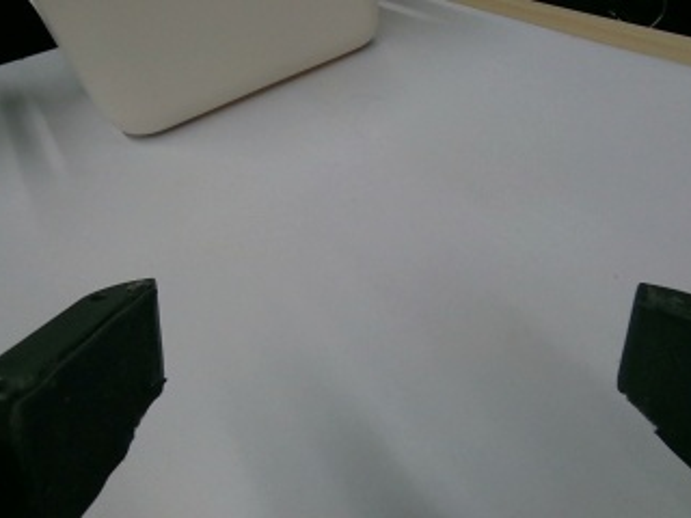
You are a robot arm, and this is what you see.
### Which sits in front relative to the camera, pixel 497,324 or pixel 76,158?
pixel 497,324

### Of the two, pixel 305,76 and pixel 618,197, which one is farther back?
pixel 305,76

### What is the true 3D distance from pixel 78,119 to pixel 333,309, in cm?
31.0

